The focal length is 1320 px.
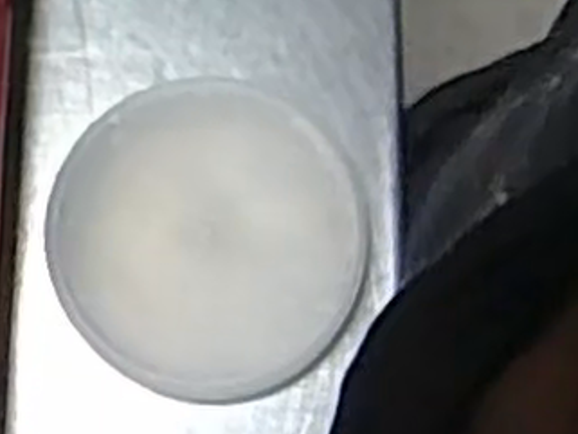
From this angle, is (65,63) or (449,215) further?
(65,63)

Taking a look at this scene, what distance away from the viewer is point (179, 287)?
1.406 feet

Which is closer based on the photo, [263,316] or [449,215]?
[449,215]

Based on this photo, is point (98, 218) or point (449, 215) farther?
point (98, 218)

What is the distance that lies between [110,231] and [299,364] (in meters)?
0.08

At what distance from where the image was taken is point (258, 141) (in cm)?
43.9

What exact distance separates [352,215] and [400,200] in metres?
0.03

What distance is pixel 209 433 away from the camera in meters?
0.44

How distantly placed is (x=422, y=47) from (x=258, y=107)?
108.8 cm

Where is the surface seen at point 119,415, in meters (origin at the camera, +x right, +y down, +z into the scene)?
(-0.056, 0.066, 0.435)

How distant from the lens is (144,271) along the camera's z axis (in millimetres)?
428

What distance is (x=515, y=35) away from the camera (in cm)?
150.6

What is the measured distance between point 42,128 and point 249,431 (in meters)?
0.12

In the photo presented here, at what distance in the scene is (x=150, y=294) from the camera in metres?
0.43

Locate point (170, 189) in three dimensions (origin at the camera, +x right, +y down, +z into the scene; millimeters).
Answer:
(-39, -9, 433)

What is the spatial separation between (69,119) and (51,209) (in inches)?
1.44

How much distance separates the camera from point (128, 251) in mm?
428

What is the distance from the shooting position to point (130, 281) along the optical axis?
16.81 inches

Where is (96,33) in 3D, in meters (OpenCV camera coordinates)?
(-0.067, -0.064, 0.455)

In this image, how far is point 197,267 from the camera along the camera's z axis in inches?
16.94

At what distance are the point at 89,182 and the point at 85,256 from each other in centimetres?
2.5
